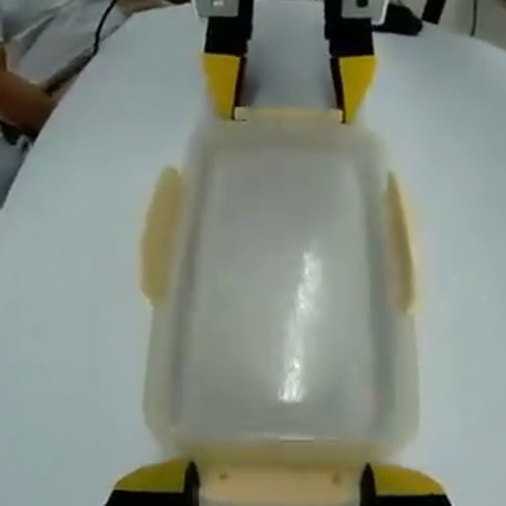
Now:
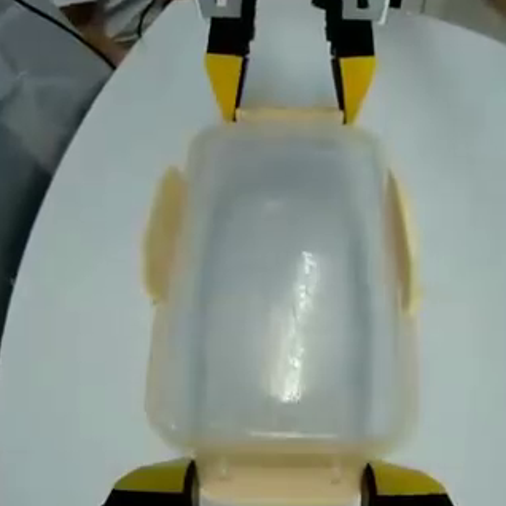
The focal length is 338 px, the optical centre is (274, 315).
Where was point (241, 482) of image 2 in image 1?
moved
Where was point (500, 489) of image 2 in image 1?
out of view
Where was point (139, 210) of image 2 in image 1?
out of view
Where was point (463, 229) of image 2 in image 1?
out of view
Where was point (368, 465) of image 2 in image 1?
on the gripper
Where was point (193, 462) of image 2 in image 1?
on the gripper
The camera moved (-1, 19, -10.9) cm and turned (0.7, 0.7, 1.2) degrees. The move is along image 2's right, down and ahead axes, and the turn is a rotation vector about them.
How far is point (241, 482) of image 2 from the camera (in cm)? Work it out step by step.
Same point in image 1: it moved, so can't triangulate
Depth by eye ≈ 11.2 cm
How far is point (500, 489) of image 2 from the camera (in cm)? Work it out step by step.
Same point in image 1: out of view, so can't triangulate
Depth by eye ≈ 17.8 cm
